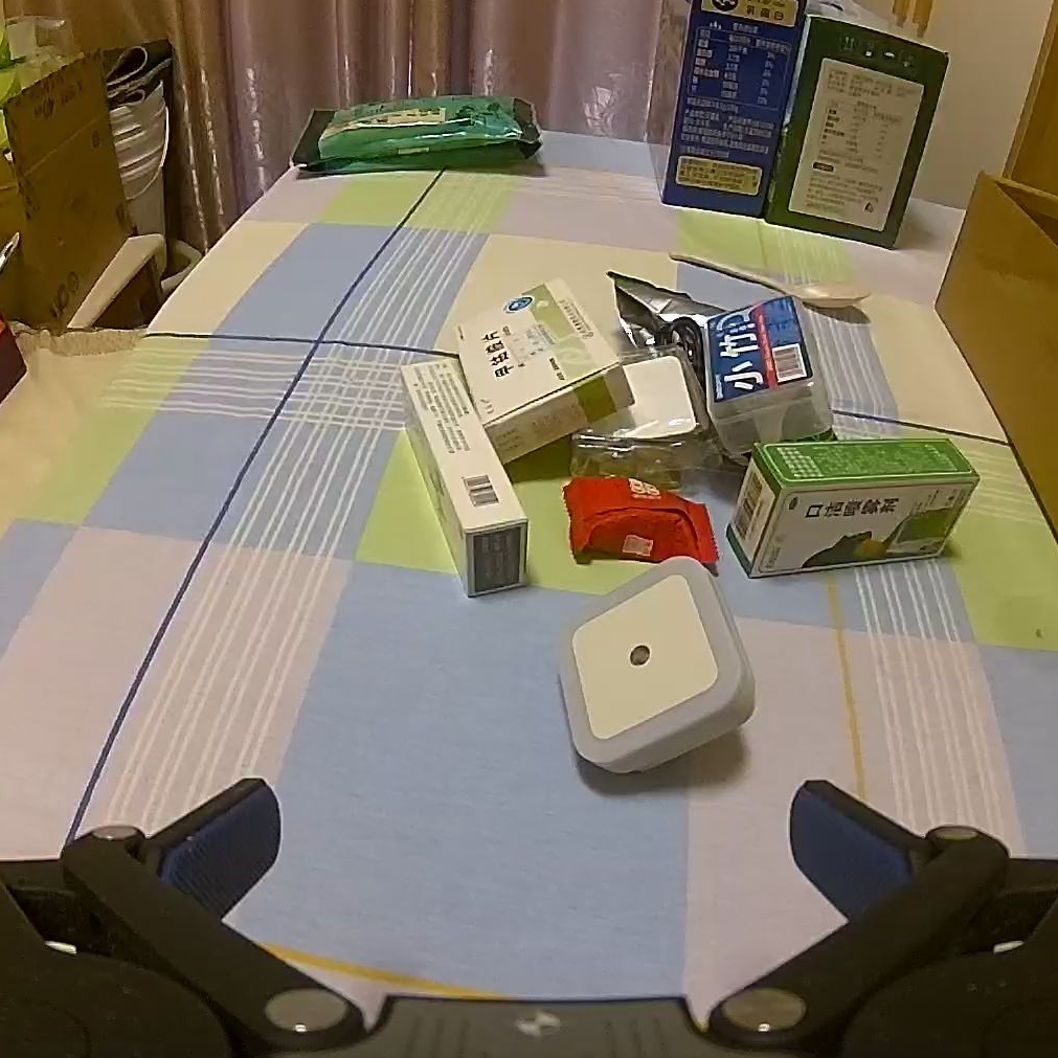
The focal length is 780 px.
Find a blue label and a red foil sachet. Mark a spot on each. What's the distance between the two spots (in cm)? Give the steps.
Blue label: pixel (764, 375), depth ≈ 34.0 cm
Red foil sachet: pixel (638, 521), depth ≈ 34.3 cm
Offset across the image ≈ 9.1 cm
Depth offset = 34.3 − 34.0 = 0.3 cm
Straight-line distance = √(offset across the image² + depth offset²) = √(9.1² + 0.3²) = 9.1 cm
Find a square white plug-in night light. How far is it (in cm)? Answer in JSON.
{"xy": [656, 670], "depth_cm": 26.3}
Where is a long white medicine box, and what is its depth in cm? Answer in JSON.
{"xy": [463, 474], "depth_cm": 32.5}
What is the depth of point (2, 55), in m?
0.85
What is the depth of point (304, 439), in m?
0.40
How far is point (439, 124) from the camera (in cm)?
60.6
